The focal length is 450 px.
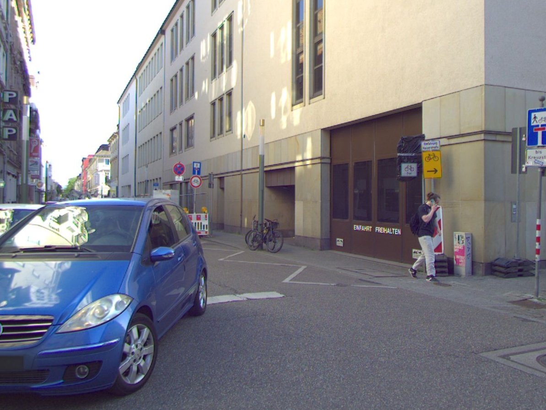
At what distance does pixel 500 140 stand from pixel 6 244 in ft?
31.9

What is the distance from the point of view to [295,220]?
685 inches

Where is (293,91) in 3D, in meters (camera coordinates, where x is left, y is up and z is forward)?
(-0.79, 4.34, 17.80)

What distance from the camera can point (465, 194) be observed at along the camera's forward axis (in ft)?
33.5

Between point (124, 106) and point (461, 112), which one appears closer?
point (461, 112)

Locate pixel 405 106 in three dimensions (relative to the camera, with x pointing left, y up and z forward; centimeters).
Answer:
(-367, 263, 1257)

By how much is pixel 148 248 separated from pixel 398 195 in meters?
9.82

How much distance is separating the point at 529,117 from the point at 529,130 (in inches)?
8.6

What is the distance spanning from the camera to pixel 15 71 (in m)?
32.0

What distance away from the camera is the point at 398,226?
12868mm

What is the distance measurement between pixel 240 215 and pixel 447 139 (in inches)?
525

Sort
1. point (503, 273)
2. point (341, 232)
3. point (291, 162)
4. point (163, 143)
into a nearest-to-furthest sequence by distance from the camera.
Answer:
point (503, 273)
point (341, 232)
point (291, 162)
point (163, 143)

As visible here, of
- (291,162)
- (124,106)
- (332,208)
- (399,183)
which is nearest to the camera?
(399,183)

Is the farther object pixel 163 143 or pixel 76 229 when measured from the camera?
pixel 163 143

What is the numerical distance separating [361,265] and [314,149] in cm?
598

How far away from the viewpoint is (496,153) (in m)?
10.0

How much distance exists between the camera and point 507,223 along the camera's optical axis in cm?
1019

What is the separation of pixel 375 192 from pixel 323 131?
3329mm

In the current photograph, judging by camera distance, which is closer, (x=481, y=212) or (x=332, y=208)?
(x=481, y=212)

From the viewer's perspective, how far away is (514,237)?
33.0 feet

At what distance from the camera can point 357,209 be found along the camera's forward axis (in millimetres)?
16964

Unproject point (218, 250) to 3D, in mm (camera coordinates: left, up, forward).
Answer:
(1697, -1359, 14122)

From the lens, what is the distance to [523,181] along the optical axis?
10351 millimetres
